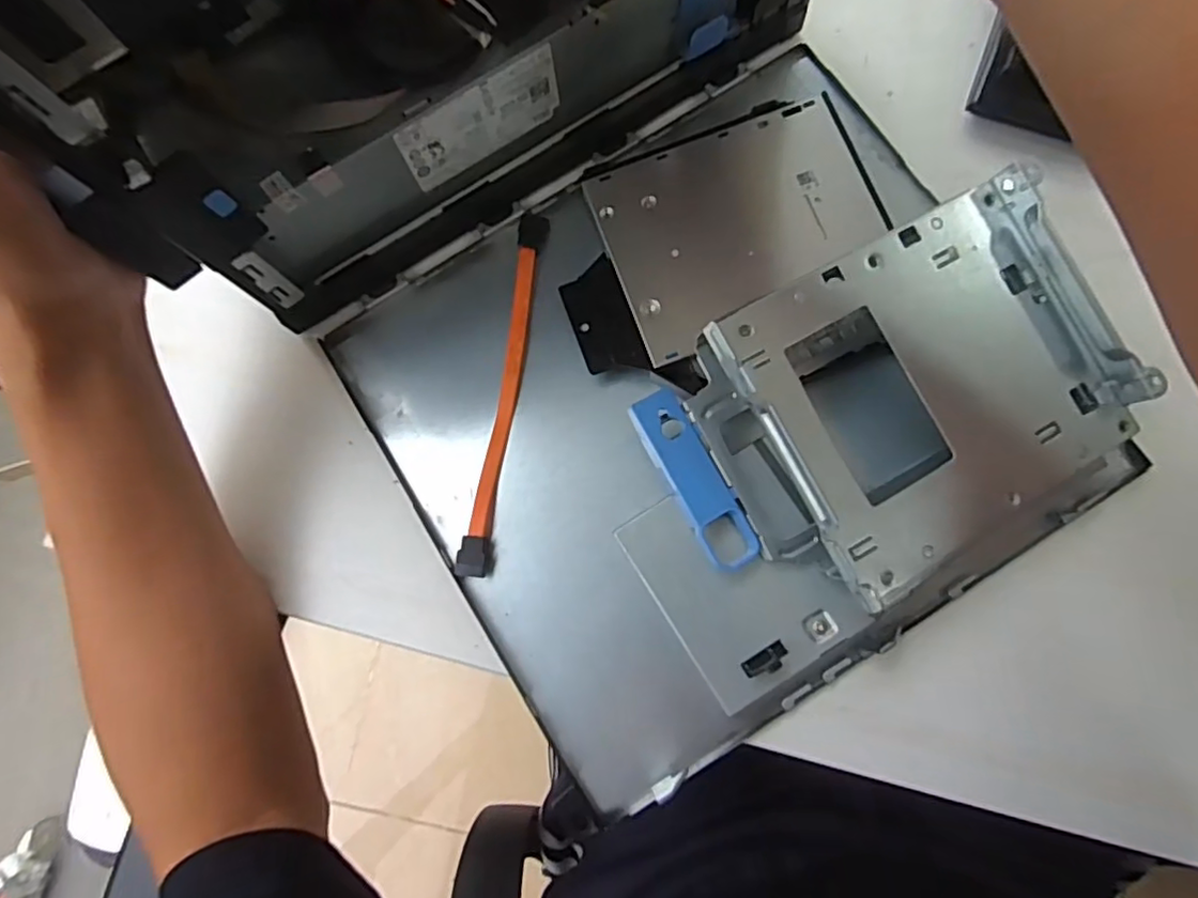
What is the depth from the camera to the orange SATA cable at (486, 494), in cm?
31.6
